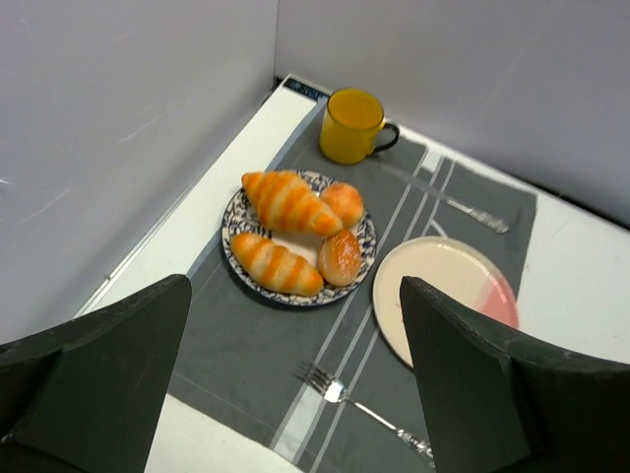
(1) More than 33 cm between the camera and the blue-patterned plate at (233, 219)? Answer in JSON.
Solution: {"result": true}
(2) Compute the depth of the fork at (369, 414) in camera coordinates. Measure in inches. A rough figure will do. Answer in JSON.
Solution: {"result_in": 18}
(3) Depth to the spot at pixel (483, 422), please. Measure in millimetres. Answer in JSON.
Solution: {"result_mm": 78}
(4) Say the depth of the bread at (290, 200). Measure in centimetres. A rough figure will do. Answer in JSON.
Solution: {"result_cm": 50}
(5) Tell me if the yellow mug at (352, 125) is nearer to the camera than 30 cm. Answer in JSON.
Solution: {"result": false}
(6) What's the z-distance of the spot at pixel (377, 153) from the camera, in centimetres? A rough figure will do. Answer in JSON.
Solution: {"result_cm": 65}
